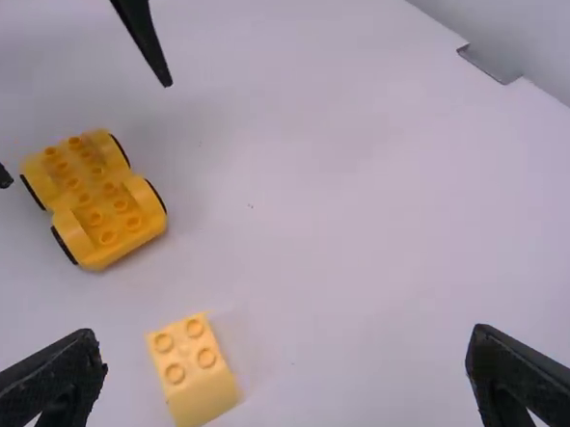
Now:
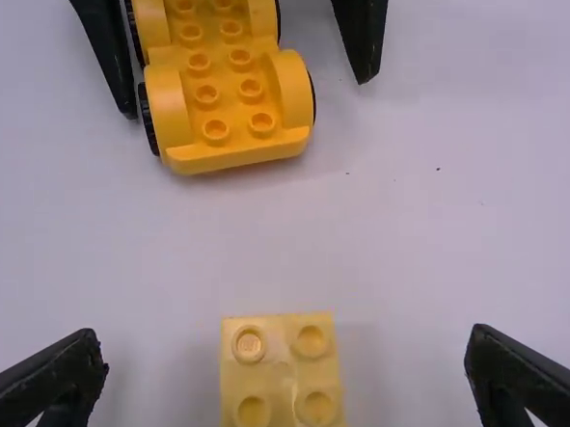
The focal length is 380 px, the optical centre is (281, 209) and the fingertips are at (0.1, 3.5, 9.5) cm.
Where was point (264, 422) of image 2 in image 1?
[180, 373]
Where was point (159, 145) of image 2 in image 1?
[76, 258]
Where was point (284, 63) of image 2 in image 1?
[134, 185]
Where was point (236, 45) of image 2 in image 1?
[104, 181]
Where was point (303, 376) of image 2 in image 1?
[195, 344]
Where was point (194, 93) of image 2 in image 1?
[88, 220]
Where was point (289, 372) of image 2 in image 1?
[187, 346]
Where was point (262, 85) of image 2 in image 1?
[126, 200]
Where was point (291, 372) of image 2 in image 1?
[188, 345]
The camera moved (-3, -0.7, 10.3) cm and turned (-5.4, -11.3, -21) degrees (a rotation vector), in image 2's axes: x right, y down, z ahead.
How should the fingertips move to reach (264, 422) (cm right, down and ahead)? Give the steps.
Same point in image 1: (180, 373)
Lens distortion: small
With the camera's turn undone = (180, 373) rotated by (5.4, 11.3, 21) degrees = (216, 297)
Disparity in y = 297 - 422 = -125 px
Pixels from centre = 297 - 209 = 88 px
Depth = (focal length * move down - pixels from centre * move ahead) / disparity = (380 * (-0.7) - 88 * 10.3) / (-125) = (-266 - 906.4) / (-125) = -1172.4 / (-125) = 9.4 cm
Right of the camera = (x - centre x) * depth / focal length = (264 - 281) * 9.4 / 380 = -0.4 cm
Down from the camera = (y - centre y) * depth / focal length = (422 - 209) * 9.4 / 380 = 5.3 cm
Offset = (right, down, depth) - fingertips = (-0.4, 5.3, 9.4) - (0.1, 3.5, 9.5) = (-0.5, 1.8, -0.1) cm
If I closed now, would that point be between the fingertips? maybe
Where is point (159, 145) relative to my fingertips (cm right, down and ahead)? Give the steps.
Same point in image 1: (76, 258)
Lens distortion: small, but there's too little parallax to triangulate reliably
Estimated depth ≈ 12.7 cm
Right of the camera = (x - centre x) * depth / focal length = (159 - 281) * 12.7 / 380 = -4.1 cm
Down from the camera = (y - centre y) * depth / focal length = (145 - 209) * 12.7 / 380 = -2.1 cm
Offset = (right, down, depth) - fingertips = (-4.1, -2.1, 12.7) - (0.1, 3.5, 9.5) = (-4.2, -5.6, 3.2) cm
If I closed now, would that point be between the fingertips? no
